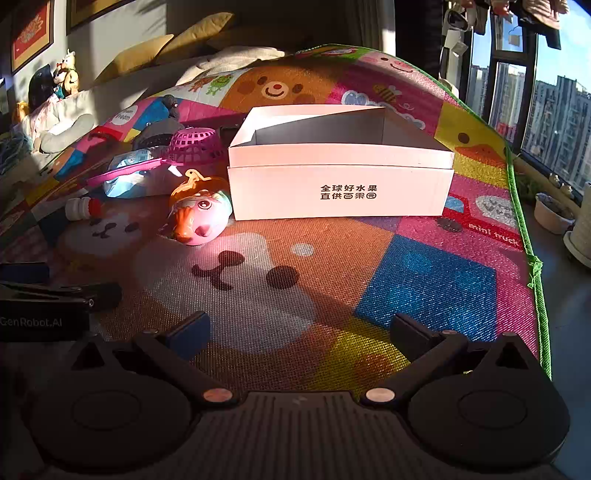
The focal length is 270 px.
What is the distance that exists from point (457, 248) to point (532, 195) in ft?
6.505

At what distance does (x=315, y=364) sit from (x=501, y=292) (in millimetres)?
151

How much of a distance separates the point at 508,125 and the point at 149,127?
10.735ft

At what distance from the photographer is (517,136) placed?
1858 mm

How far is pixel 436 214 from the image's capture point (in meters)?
0.244

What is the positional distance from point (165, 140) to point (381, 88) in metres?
0.380

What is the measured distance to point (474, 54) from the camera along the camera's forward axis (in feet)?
7.220

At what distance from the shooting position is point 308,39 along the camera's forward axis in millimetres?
864

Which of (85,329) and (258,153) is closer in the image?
(85,329)

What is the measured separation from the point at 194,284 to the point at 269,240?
69 mm

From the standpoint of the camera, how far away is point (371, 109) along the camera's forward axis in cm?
35.7

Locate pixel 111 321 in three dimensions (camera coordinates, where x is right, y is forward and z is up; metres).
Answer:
(-0.125, 0.149, -0.049)

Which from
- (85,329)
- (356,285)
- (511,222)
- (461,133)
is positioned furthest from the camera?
(461,133)

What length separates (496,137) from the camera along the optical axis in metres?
0.376

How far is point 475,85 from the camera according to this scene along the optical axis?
2.457m

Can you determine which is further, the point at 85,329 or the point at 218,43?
the point at 218,43

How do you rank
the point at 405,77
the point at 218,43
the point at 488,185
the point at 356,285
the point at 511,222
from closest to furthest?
1. the point at 356,285
2. the point at 511,222
3. the point at 488,185
4. the point at 405,77
5. the point at 218,43

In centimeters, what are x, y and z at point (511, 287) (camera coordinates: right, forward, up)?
(16.9, 17.1, -3.0)

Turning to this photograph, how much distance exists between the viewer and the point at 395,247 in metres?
0.210

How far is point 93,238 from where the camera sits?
0.223 metres

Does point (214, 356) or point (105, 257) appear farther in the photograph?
point (105, 257)

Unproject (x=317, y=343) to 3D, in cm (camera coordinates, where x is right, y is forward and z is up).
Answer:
(1.0, 14.5, -5.2)

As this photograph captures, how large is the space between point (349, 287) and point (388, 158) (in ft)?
0.383
